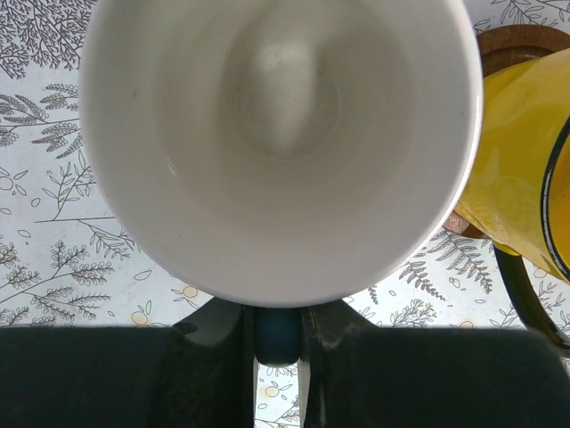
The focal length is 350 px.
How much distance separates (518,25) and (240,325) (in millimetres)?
188

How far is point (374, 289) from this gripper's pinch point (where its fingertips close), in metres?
0.09

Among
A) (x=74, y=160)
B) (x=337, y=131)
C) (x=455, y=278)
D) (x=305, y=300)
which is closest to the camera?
(x=305, y=300)

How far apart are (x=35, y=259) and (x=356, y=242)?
0.20 meters

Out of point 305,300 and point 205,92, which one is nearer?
point 305,300

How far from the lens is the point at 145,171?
0.09 m

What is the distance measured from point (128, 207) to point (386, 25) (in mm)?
77

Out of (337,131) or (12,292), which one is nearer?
(337,131)

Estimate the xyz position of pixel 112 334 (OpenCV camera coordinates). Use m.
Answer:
(-0.017, 0.011, 0.033)

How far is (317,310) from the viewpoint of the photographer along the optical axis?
0.286 feet

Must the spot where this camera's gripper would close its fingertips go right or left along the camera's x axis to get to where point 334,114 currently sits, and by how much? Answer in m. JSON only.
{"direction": "right", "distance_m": 0.022}

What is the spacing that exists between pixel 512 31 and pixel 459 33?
0.12 m

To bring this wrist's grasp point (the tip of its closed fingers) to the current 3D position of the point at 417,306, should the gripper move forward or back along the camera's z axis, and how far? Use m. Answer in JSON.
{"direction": "forward", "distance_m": 0.067}

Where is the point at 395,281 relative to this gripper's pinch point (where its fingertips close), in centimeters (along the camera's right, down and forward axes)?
(7.0, 1.9, 6.2)

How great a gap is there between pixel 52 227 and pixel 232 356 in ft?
0.61

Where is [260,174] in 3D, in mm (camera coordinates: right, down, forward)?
(-10, -16, 126)

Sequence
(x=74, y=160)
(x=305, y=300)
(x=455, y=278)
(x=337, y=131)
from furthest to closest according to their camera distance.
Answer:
(x=455, y=278)
(x=74, y=160)
(x=337, y=131)
(x=305, y=300)

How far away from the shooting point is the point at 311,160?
0.13 meters

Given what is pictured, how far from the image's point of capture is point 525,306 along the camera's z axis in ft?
0.53

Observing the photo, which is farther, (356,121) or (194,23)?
(356,121)

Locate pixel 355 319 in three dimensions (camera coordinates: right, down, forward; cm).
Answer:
(1.6, 2.4, 8.2)

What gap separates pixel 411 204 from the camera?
85 mm

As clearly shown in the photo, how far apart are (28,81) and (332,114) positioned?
0.15 m

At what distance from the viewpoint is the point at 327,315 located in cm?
8.4

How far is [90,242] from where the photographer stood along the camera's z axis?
0.645 feet

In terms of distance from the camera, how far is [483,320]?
0.22 m

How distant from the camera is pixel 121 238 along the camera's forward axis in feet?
0.65
